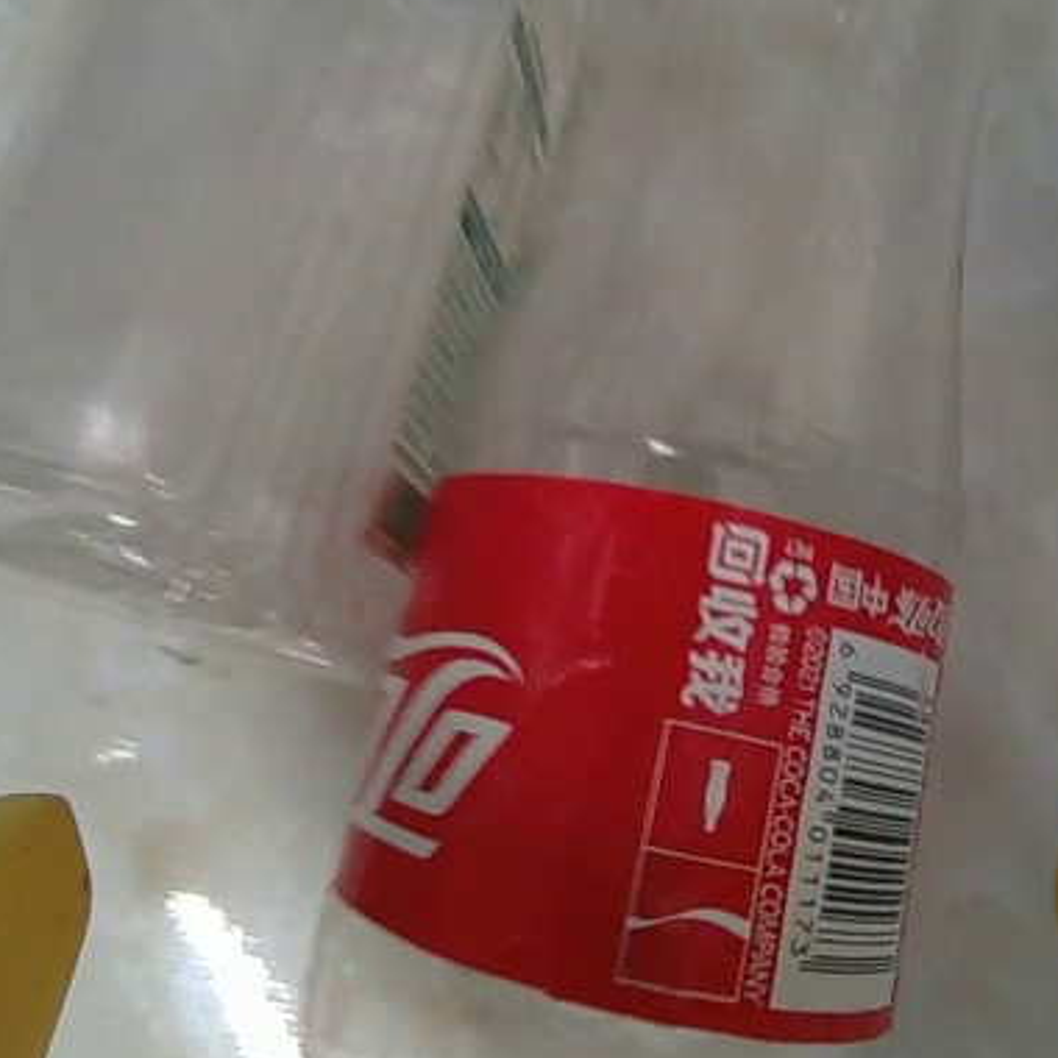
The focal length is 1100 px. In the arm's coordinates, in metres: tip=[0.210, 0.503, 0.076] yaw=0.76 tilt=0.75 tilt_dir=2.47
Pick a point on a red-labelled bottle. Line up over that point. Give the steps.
Red-labelled bottle: at (650, 811)
Going straight down, the gripper lands at: (576, 847)
Gap right in the image ≈ 0.007 m
Gap up in the image ≈ 0.003 m
Image right, in the arm's axes = (cos(yaw), sin(yaw)) = (cos(0.76), sin(0.76)) = (0.725, 0.689)
Image up, in the arm's axes = (-sin(yaw), cos(yaw)) = (-0.689, 0.725)
Move = gap right · image right + gap up · image up = 0.007 · (0.725, 0.689) + 0.003 · (-0.689, 0.725) = (0.003, 0.007) m
New position = tip + move = (0.210, 0.503) + (0.003, 0.007) = (0.213, 0.510) m
Length of the move = √(0.003² + 0.007²) = 0.008 m
Already lined up (within 0.02 m)? 0.008 < 0.02, so yes
